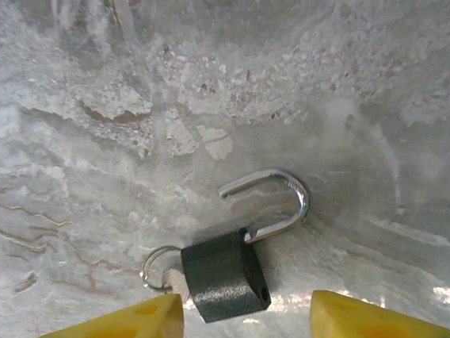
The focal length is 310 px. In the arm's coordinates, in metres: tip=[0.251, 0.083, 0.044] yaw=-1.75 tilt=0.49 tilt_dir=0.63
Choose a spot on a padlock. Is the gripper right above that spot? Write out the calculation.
Padlock: at (224, 274)
Spot straight below the gripper: (276, 270)
Offset right in the picture ≈ -0.017 m
Offset up in the picture ≈ 0.002 m
Picture right, in the arm's axes = (cos(yaw), sin(yaw)) = (cos(-1.75), sin(-1.75)) = (-0.178, -0.984)
Picture up, in the arm's axes = (-sin(yaw), cos(yaw)) = (0.984, -0.178)
Move = offset right × picture right + offset up × picture up = -0.017 × (-0.178, -0.984) + 0.002 × (0.984, -0.178) = (0.005, 0.016) m
Target = tip + move = (0.251, 0.083) + (0.005, 0.016) = (0.256, 0.099) m
Length of the move = √(0.005² + 0.016²) = 0.017 m
Lined up (within 0.02 m)? 0.017 < 0.02, so yes
